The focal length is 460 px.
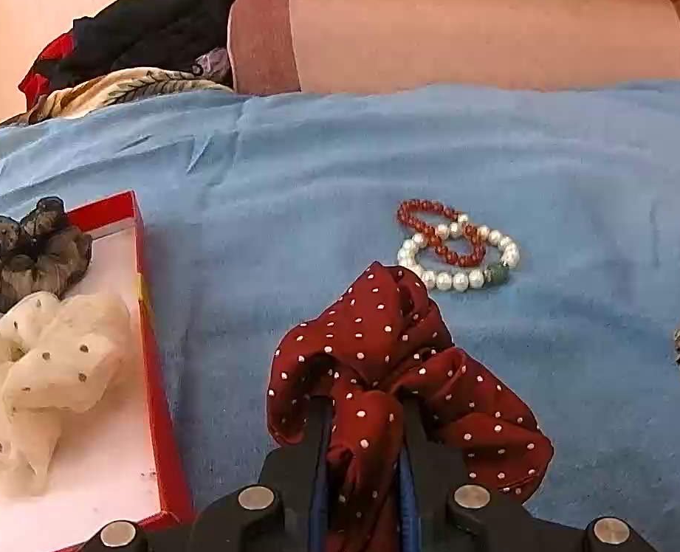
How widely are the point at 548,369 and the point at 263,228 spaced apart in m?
0.198

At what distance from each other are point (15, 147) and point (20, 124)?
73mm

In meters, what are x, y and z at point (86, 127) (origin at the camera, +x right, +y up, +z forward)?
(-0.345, 0.203, 0.524)

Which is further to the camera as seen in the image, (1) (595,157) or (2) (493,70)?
(2) (493,70)

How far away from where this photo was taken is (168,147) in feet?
1.349

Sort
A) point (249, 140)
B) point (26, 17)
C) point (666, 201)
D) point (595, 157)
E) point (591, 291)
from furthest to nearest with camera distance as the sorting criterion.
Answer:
point (26, 17)
point (249, 140)
point (595, 157)
point (666, 201)
point (591, 291)

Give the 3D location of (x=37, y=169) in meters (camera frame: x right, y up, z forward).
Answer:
(-0.388, 0.138, 0.475)

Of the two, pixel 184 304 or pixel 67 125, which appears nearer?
pixel 184 304

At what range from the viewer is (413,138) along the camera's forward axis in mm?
381

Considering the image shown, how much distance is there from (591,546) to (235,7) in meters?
0.745

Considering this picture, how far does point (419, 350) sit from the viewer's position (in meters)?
0.119

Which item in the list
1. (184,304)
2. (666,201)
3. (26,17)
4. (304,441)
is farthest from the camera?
(26,17)

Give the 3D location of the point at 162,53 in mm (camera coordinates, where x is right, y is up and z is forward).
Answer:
(-288, 358, 628)

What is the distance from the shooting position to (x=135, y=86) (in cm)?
58.7

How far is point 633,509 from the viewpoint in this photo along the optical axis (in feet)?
0.407

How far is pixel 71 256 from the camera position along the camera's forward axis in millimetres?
253

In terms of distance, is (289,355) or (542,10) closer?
(289,355)

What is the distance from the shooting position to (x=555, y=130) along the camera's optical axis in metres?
0.386

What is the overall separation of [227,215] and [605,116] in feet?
1.384

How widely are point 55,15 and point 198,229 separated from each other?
2.973 feet

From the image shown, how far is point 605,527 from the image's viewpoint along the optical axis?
0.061 m

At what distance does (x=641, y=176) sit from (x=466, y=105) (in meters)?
0.202

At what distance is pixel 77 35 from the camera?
26.82 inches
